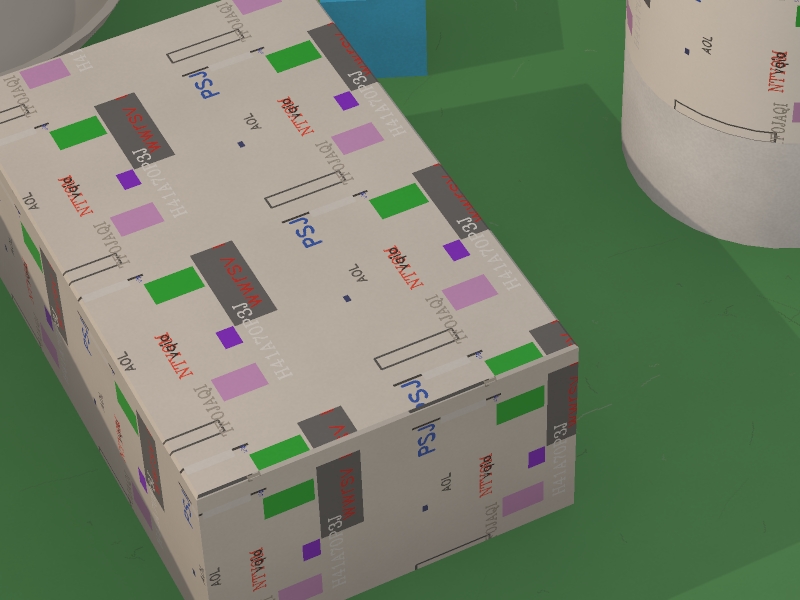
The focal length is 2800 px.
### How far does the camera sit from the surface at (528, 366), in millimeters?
667

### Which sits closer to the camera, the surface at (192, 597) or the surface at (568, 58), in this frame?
surface at (192, 597)

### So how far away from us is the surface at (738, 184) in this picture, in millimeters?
761

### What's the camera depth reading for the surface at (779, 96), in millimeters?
734

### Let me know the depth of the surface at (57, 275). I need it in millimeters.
698

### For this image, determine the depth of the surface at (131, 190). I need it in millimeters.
710

